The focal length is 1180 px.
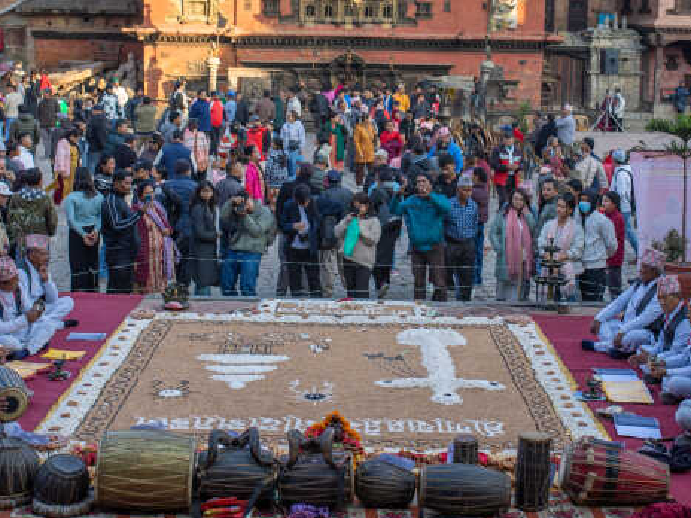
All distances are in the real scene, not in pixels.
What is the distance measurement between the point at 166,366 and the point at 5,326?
1407 mm

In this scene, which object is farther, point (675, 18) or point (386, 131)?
point (675, 18)

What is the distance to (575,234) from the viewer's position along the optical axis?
40.7ft

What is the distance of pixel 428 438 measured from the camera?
28.6ft

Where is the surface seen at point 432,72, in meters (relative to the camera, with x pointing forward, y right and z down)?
(37.10, 2.74, -5.88)

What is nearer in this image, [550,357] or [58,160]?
[550,357]

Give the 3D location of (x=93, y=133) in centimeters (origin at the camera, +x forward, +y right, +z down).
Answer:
(1854, -398, -198)

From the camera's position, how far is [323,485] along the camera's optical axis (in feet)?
24.6

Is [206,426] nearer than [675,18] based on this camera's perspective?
Yes

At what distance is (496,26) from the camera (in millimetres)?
37487

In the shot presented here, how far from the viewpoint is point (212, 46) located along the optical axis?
36.8m

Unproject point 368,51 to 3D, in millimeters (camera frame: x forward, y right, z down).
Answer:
(37272, 729, -6567)

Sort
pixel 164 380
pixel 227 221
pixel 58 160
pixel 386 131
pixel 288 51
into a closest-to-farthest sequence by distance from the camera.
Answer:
pixel 164 380 < pixel 227 221 < pixel 58 160 < pixel 386 131 < pixel 288 51

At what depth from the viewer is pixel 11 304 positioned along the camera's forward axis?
33.4 ft

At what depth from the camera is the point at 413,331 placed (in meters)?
11.4

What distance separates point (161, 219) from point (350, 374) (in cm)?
355

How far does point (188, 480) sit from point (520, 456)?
2.14 meters

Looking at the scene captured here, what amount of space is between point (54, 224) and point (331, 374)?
4.04 metres

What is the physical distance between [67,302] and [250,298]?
222 cm

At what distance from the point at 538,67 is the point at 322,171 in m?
25.2

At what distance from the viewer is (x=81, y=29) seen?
132 feet

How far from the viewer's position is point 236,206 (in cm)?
1256

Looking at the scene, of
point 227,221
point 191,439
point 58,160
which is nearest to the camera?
point 191,439
